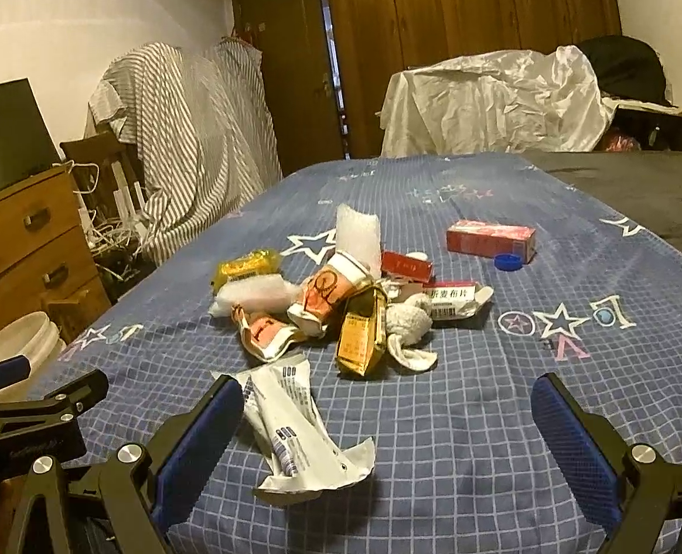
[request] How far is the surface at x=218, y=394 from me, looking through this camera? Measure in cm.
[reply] Roughly 10.3 centimeters from the viewpoint.
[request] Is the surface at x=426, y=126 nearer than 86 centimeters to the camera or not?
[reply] No
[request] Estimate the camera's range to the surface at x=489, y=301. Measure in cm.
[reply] I'd say 37.3 centimeters.
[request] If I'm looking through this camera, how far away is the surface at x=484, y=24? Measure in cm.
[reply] About 167.5 centimeters.
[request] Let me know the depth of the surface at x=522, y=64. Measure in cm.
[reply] Approximately 148.5 centimeters.
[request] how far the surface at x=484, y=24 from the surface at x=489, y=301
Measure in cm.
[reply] roughly 215.1 centimeters
